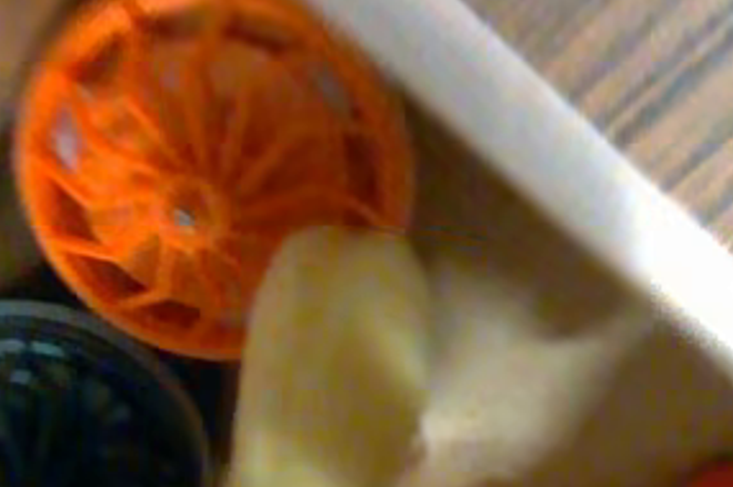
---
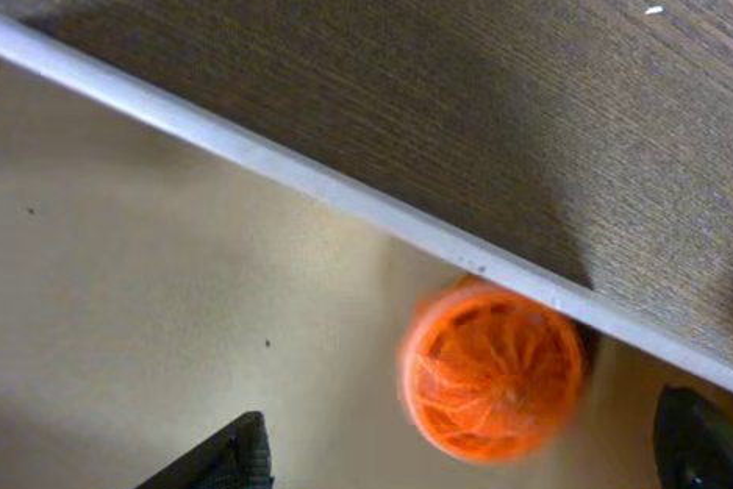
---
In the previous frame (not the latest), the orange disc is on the left.
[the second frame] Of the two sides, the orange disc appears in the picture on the right.
